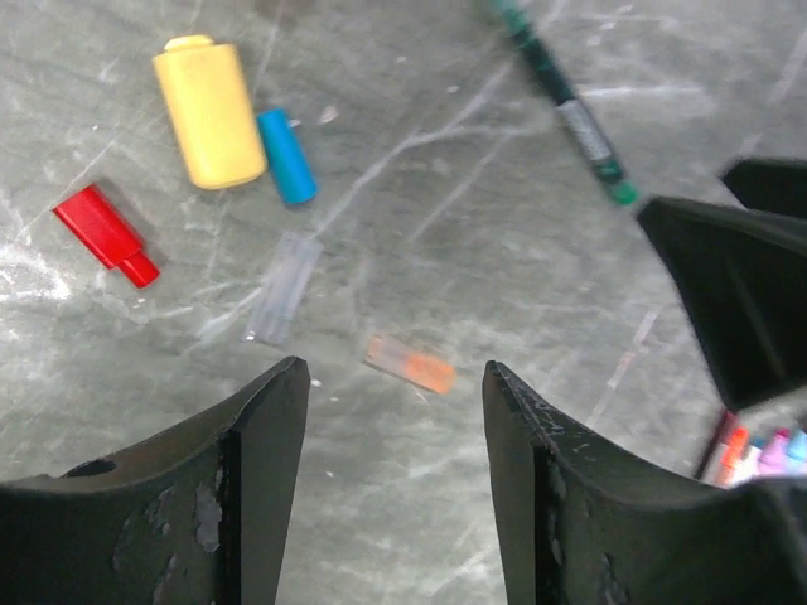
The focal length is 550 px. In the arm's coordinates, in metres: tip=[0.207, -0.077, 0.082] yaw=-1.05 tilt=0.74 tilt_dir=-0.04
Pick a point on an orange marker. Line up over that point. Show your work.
Orange marker: at (395, 358)
Spot straight below the gripper: (325, 304)
Offset right in the image ≈ 0.029 m
Offset up in the image ≈ -0.027 m
Image right, in the arm's axes = (cos(yaw), sin(yaw)) = (cos(-1.05), sin(-1.05)) = (0.498, -0.867)
Image up, in the arm's axes = (-sin(yaw), cos(yaw)) = (0.867, 0.498)
Move = offset right · image right + offset up · image up = 0.029 · (0.498, -0.867) + (-0.027) · (0.867, 0.498) = (-0.009, -0.039) m
Goal = tip + move = (0.207, -0.077) + (-0.009, -0.039) = (0.198, -0.116) m
Length of the move = √((-0.009)² + (-0.039)²) = 0.040 m
Lined up to begin with (within 0.02 m)? 0.040 ≥ 0.02, so no
